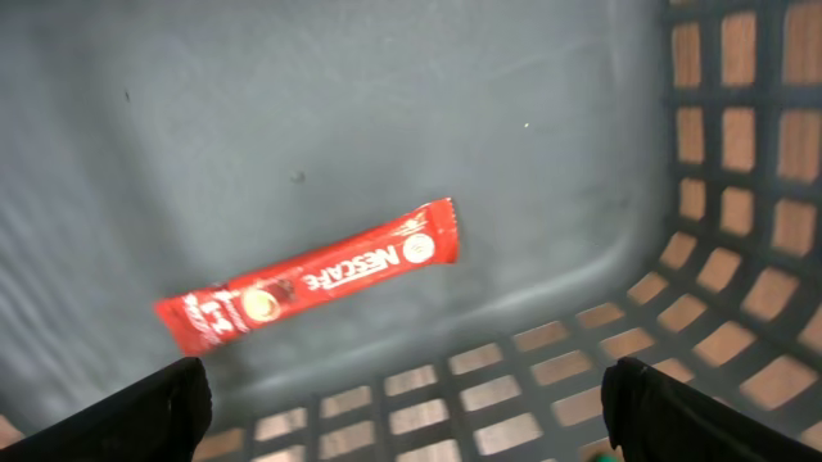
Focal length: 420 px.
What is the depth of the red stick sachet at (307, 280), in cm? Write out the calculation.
True span ≈ 15.9 cm
Opposite edges: (171, 330), (456, 227)
Span in the image = sqrt((456 - 171)^2 + (330 - 227)^2) = 303 px
Distance = focal length * true span / span in the image = 420 * 15.9 / 303 = 22.0 cm
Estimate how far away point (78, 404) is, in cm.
22.2
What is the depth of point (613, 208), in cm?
22.6
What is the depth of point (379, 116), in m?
0.20
